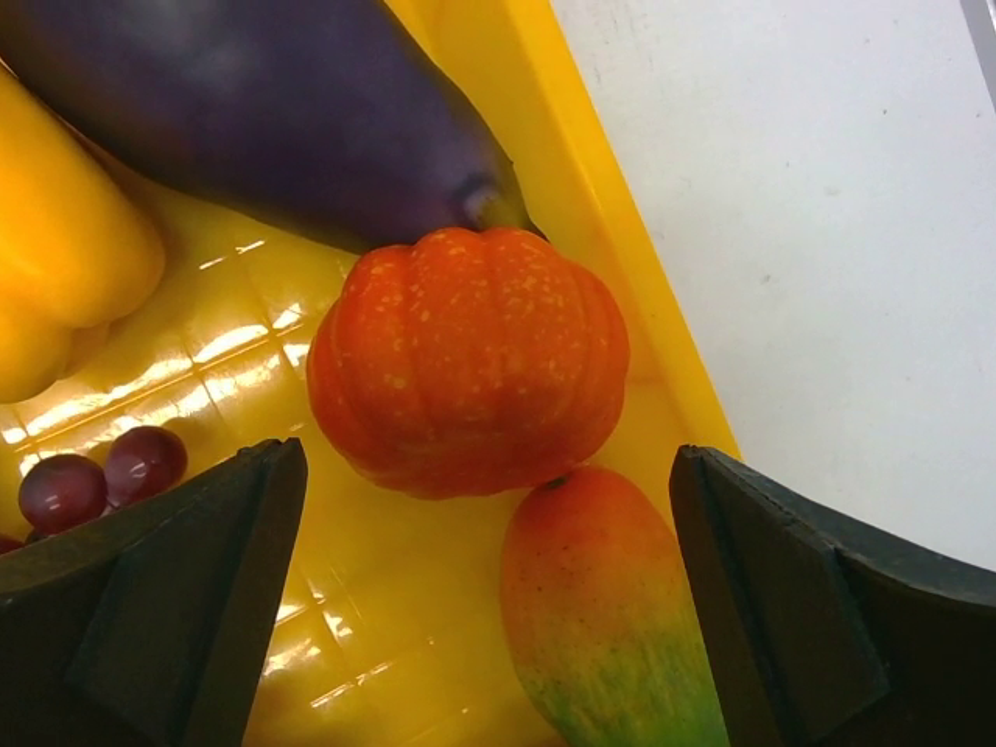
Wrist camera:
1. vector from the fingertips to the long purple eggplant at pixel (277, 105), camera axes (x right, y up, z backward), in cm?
(-4.6, 7.8, -0.1)
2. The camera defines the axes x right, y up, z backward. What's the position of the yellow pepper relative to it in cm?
(-10.4, 2.5, -14.2)
